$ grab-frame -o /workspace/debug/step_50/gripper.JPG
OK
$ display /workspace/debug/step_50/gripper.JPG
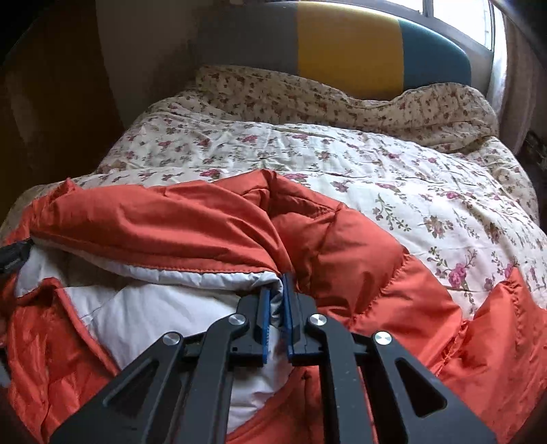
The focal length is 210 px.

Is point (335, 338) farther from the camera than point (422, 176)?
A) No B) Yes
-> A
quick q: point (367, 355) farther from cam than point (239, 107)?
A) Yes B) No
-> B
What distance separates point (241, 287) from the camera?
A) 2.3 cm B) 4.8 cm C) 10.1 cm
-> C
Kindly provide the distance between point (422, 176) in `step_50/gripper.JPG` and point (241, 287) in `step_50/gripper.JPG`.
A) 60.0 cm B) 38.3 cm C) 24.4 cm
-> B
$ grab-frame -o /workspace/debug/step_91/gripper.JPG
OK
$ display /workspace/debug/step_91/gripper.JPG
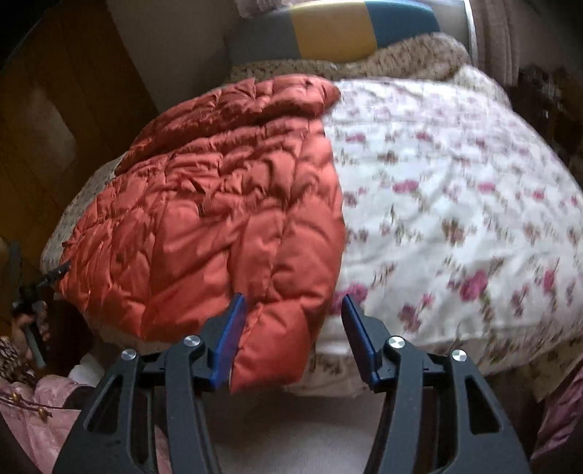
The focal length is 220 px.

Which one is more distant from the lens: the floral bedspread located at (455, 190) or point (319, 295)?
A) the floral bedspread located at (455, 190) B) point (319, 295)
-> A
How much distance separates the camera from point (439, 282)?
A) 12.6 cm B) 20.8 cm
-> A
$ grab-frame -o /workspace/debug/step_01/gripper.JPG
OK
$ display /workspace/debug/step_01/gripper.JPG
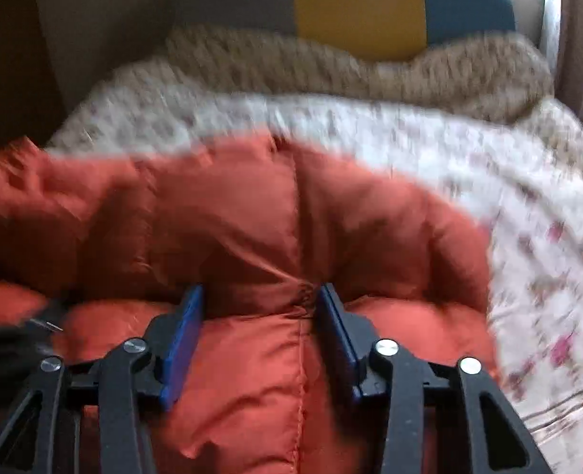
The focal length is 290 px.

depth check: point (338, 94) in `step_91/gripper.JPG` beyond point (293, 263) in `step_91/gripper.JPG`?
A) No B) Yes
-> B
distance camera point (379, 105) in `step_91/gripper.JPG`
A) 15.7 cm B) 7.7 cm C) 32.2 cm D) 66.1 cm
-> C
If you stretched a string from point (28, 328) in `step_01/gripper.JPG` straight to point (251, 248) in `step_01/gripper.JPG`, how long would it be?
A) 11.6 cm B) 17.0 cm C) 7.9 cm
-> A
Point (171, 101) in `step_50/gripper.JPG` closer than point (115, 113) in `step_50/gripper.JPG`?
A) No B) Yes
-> B
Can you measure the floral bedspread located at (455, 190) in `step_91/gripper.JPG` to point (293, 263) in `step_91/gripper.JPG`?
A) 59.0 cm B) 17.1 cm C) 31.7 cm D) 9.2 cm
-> B
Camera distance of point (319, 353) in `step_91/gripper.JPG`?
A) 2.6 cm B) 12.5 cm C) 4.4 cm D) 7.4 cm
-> B
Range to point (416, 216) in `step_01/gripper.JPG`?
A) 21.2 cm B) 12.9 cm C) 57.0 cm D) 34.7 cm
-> B
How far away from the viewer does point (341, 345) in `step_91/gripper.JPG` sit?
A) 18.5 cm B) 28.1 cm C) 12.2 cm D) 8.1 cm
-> C
